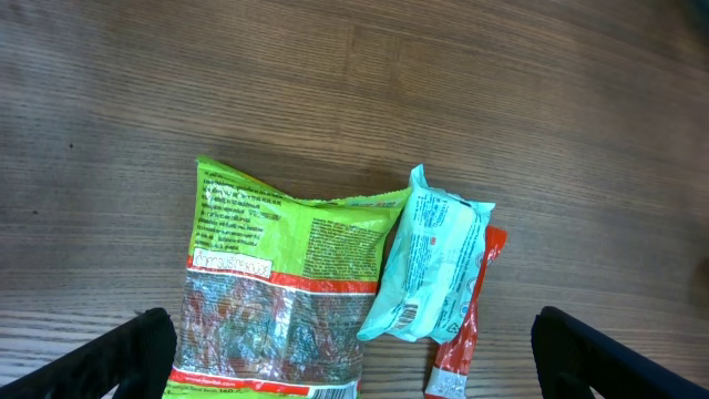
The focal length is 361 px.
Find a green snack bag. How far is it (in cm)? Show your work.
Location: (277, 289)
Edges: (185, 277), (370, 305)
Apparent size = sqrt((370 - 185)^2 + (305 - 277)^2) = 187 px
Real size: about 12.3 cm
Distance = focal length * real size / apparent size = 361 * 12.3 / 187 = 23.7 cm
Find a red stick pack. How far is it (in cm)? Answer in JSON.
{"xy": [466, 340], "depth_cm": 28.3}
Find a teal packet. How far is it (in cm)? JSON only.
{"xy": [431, 266], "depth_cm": 25.0}
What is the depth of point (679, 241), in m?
0.363
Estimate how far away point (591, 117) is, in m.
0.327
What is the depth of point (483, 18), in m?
0.292
